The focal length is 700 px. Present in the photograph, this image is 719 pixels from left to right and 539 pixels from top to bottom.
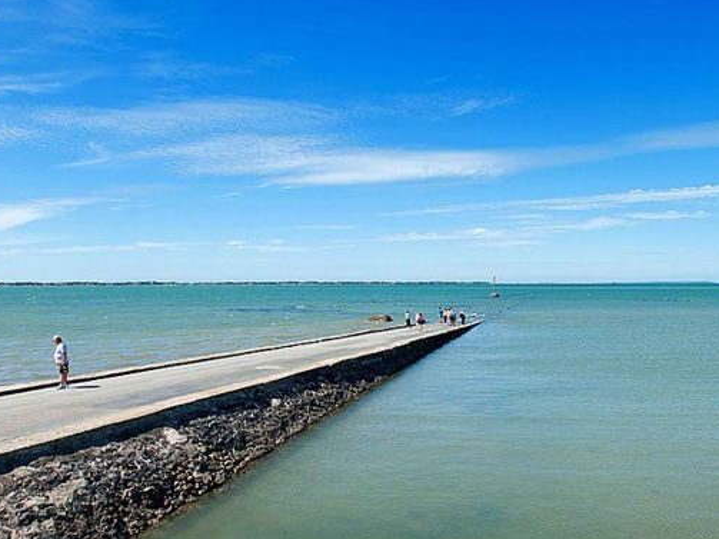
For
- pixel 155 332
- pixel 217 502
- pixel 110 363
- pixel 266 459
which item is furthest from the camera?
pixel 155 332

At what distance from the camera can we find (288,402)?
1861cm

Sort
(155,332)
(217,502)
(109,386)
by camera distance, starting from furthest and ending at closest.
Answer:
(155,332) > (109,386) > (217,502)

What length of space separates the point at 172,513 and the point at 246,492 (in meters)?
1.61

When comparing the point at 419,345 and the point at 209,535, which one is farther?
the point at 419,345

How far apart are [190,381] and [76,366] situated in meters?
12.5

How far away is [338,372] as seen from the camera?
23226mm

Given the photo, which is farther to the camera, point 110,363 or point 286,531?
point 110,363

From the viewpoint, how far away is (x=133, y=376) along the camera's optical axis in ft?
70.7

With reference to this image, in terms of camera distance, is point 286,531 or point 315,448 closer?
point 286,531

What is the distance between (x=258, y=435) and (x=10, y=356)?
24.4 meters

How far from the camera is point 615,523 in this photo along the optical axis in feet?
34.4

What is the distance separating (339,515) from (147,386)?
30.2 ft

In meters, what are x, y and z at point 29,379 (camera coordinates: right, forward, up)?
(-11.68, 25.62, -3.93)

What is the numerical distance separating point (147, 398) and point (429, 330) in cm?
3099

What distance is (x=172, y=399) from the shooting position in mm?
15662

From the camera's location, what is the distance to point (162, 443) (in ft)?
42.4

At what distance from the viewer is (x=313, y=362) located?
24174mm

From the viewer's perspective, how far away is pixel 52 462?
10518 mm

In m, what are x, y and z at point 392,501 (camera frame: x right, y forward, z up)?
(0.57, 11.90, -3.93)

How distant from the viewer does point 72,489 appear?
33.5ft

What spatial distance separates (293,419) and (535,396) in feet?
27.4

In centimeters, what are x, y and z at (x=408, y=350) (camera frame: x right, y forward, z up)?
(232, 3283, -384)
